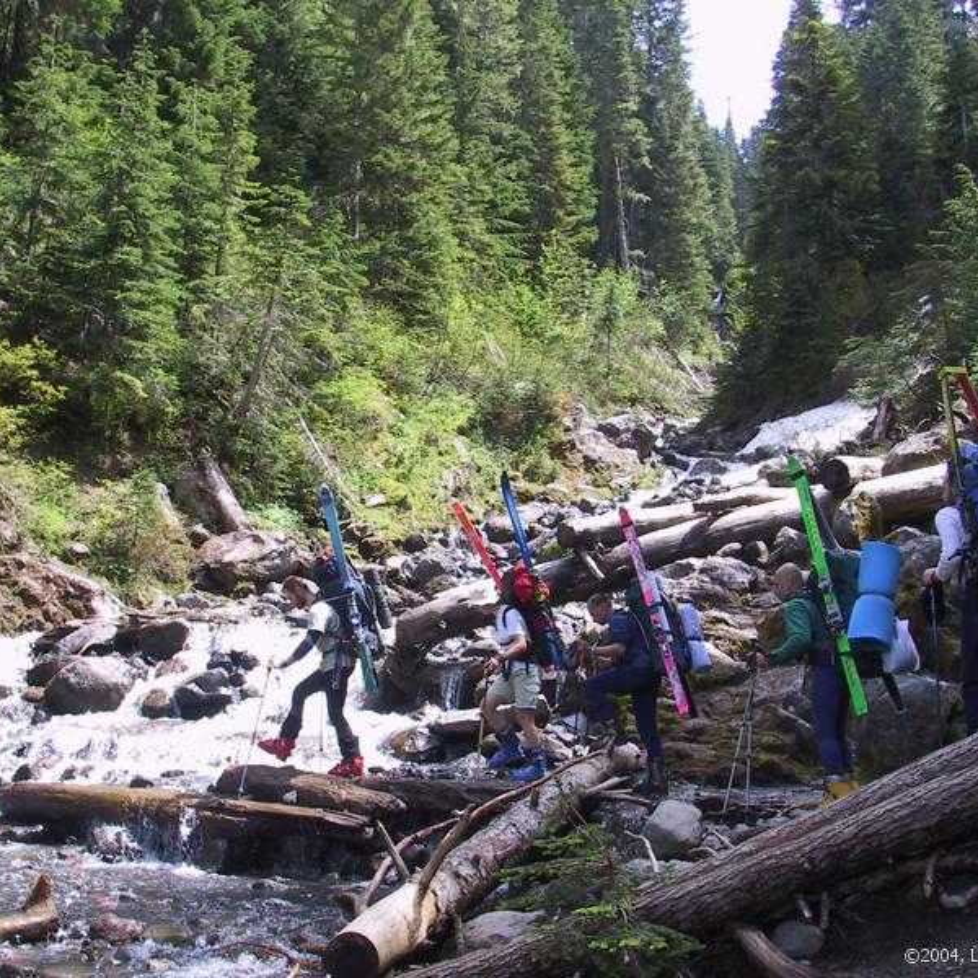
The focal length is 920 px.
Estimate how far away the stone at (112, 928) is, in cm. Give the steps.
Opposite edges: (89, 923), (143, 937)
True span ≈ 40.7 cm
Apparent span = √((143 - 89)² + (937 - 923)²) = 56 px
Depth = focal length × true span / apparent span = 920 × 40.7 / 56 = 668.6 cm
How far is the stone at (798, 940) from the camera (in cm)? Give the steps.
Opposite edges: (770, 937), (825, 937)
True span ≈ 25.8 cm
Apparent span = 825 - 770 = 55 px
Depth = focal length × true span / apparent span = 920 × 25.8 / 55 = 431.6 cm
